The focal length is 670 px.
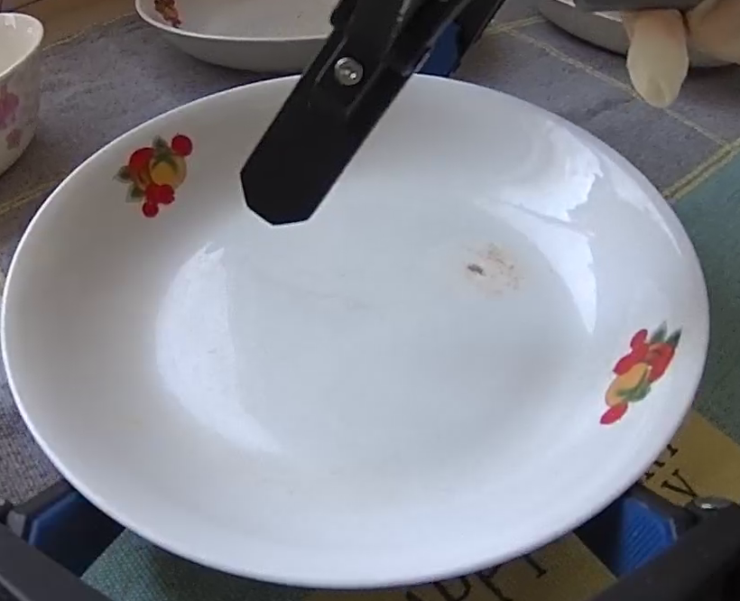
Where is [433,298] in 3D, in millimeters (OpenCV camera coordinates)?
(18, -1, 185)

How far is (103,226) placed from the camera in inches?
6.91

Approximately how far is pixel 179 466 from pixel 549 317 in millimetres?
101

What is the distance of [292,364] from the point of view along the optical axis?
0.548 feet

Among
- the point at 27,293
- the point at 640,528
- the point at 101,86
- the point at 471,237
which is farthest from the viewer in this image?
the point at 101,86

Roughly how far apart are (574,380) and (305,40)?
0.19 metres

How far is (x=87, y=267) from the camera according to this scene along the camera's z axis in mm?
165

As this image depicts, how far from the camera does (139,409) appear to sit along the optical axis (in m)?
0.14

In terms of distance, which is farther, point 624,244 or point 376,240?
point 376,240

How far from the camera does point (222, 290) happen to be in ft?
0.60

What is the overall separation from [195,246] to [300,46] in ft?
0.42

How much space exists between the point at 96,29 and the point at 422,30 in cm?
33.2

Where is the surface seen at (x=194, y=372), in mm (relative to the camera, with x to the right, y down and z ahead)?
(-43, 18, 162)

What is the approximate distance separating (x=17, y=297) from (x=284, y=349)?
0.07 m

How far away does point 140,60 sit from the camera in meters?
0.33

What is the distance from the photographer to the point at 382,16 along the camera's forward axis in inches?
4.27

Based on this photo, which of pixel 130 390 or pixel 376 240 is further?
pixel 376 240

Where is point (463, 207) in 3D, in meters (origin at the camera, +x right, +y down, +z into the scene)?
(0.029, -0.029, 0.206)

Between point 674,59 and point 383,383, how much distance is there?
0.12 m

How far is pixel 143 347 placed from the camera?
16.3 cm

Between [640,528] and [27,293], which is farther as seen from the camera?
[27,293]

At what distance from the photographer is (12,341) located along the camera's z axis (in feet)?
0.43

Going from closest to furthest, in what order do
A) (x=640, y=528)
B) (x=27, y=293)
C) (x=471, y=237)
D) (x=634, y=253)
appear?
(x=640, y=528) < (x=27, y=293) < (x=634, y=253) < (x=471, y=237)
